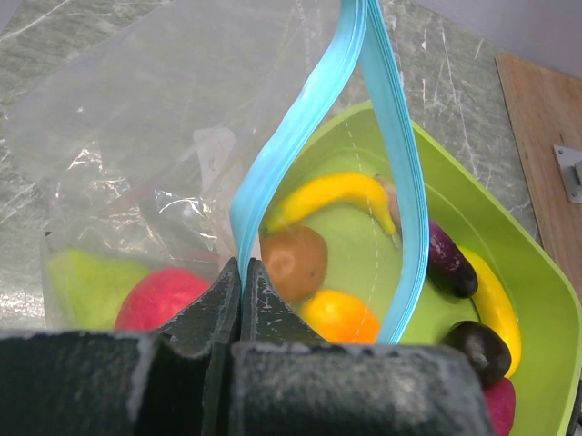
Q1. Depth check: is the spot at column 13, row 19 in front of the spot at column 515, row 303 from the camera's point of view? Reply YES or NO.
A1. YES.

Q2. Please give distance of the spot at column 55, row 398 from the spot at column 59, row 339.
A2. Roughly 0.2 inches.

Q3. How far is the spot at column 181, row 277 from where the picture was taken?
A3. Roughly 9.3 inches.

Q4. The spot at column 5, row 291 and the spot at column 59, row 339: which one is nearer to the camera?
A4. The spot at column 59, row 339.

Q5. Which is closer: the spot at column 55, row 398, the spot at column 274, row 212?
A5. The spot at column 55, row 398.

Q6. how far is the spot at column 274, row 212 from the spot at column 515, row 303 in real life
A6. Roughly 12.8 inches.

